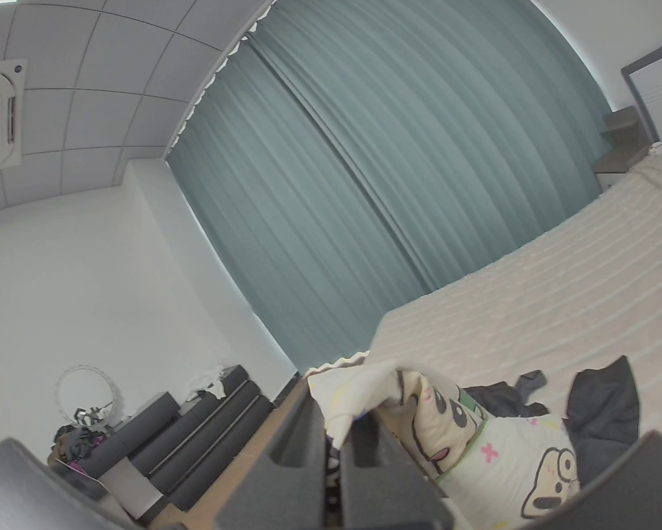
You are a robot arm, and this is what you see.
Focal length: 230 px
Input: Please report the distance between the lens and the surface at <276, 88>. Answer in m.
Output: 1.468
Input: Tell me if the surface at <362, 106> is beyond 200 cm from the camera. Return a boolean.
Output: false
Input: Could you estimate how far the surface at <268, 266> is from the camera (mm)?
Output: 2033
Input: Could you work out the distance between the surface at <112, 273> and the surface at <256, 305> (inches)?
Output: 57.0
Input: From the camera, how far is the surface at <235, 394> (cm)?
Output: 172.4
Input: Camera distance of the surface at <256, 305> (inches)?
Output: 88.0
